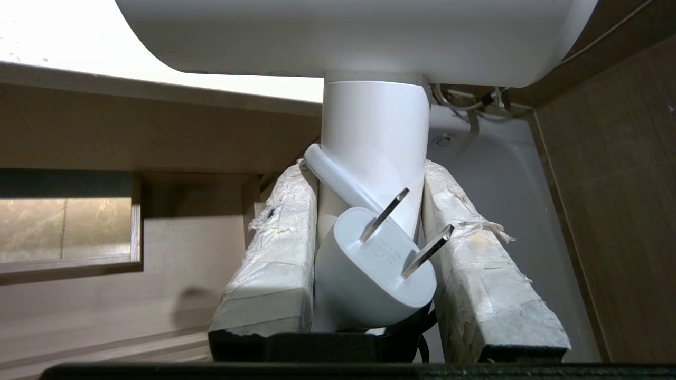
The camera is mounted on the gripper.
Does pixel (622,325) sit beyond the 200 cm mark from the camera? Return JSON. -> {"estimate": false}
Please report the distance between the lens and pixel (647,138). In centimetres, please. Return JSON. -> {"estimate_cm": 100.5}
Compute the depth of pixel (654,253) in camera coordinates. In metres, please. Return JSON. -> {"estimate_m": 1.005}
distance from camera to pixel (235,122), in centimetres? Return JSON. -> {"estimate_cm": 51.7}
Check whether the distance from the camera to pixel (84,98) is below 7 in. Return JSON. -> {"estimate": false}
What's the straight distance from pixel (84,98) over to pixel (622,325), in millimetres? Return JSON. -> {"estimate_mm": 1479}
